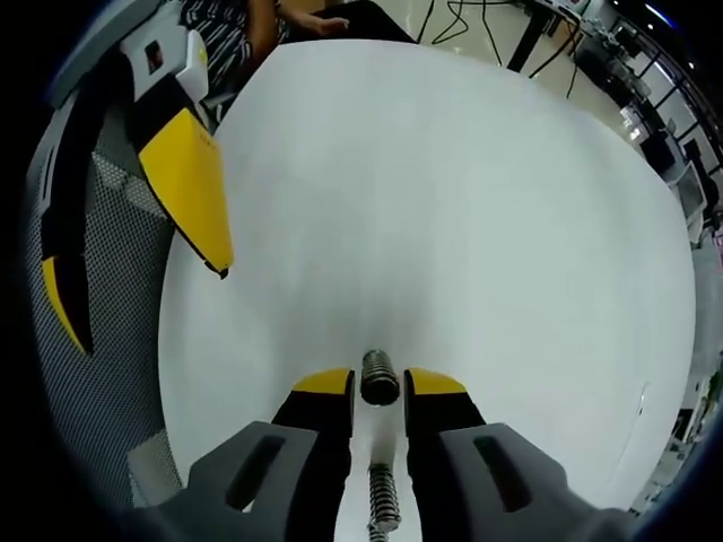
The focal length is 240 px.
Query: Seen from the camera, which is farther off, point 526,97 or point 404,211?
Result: Point 526,97
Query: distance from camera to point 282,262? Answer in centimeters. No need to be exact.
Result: Roughly 15 cm
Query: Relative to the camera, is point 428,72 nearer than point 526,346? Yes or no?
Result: No
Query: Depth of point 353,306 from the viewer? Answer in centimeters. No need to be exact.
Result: Roughly 14 cm
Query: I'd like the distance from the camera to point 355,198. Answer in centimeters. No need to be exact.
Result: Roughly 16 cm
